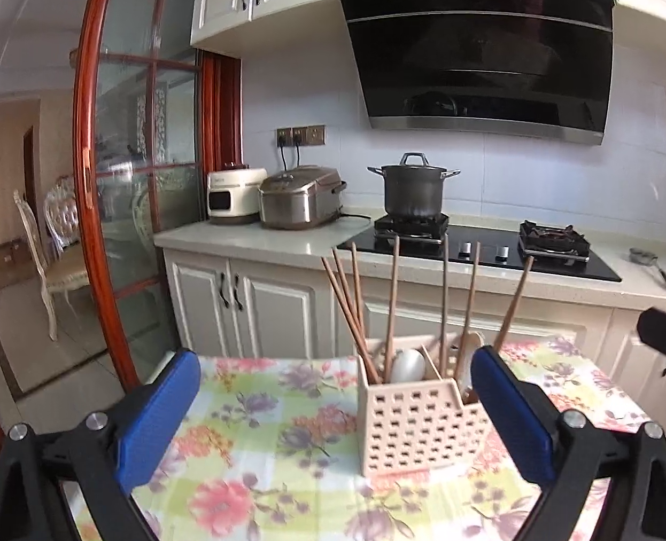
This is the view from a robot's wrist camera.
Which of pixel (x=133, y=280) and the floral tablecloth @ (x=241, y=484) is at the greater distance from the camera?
Pixel (x=133, y=280), by depth.
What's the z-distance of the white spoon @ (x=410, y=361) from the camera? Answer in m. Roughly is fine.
It's roughly 0.34 m from the lens.
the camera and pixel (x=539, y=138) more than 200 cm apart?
no
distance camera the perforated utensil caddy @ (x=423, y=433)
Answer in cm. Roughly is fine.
Around 30 cm.
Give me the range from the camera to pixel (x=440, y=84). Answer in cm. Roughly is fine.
Looks like 95 cm.
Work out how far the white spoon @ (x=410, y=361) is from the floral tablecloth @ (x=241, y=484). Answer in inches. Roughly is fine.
Around 10 in.
